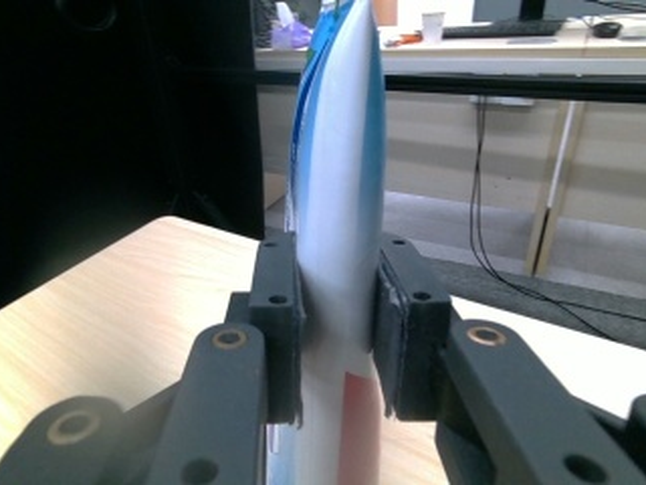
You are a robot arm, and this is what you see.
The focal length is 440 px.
Looking at point (51, 21) and point (21, 308), the one further back is point (51, 21).
From the viewpoint, point (392, 106) is farther than point (313, 314) by approximately 1.417 m.
From where the picture was taken, point (132, 23) is about 1.189 m away.
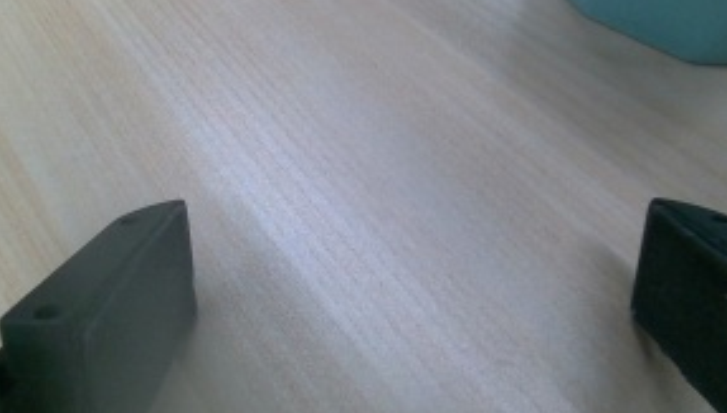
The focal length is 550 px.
Looking at point (181, 252) and point (609, 191), the one further back is point (609, 191).
From where the picture was taken, point (348, 226) is about 0.112 m away.
